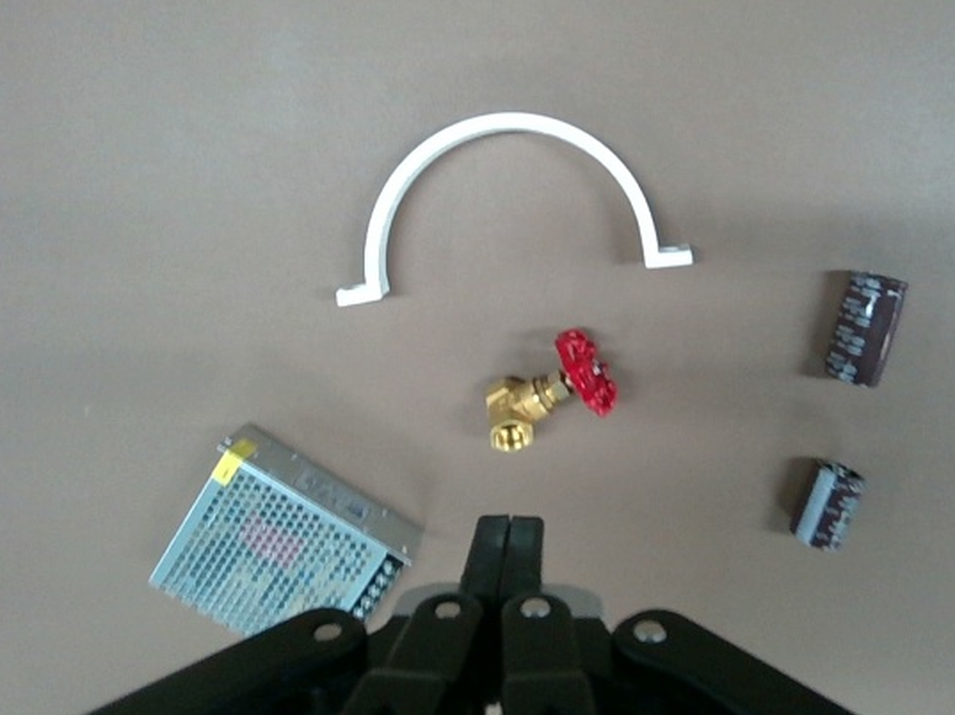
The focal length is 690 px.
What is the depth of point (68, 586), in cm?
44.4
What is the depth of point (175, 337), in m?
0.412
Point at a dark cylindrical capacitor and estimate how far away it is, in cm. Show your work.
Position in the image: (836, 490)
Opposite edges: (813, 547), (844, 466)
Size in pixels = sqrt((844 - 813)^2 + (547 - 466)^2) = 87 px
Real size: about 5.1 cm
Distance = focal length * real size / size in pixels = 690 * 5.1 / 87 = 40.4 cm
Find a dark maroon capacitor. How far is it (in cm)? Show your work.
Position in the image: (868, 312)
Opposite edges: (848, 380), (880, 277)
Size in pixels = sqrt((880 - 848)^2 + (380 - 277)^2) = 108 px
Real size: about 6.0 cm
Distance = focal length * real size / size in pixels = 690 * 6.0 / 108 = 38.3 cm
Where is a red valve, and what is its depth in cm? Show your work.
Position in the image: (587, 374)
Opposite edges: (564, 333), (609, 412)
Size in pixels = sqrt((609 - 564)^2 + (412 - 333)^2) = 91 px
Real size: about 5.0 cm
Distance = focal length * real size / size in pixels = 690 * 5.0 / 91 = 37.9 cm
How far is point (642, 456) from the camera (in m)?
0.424
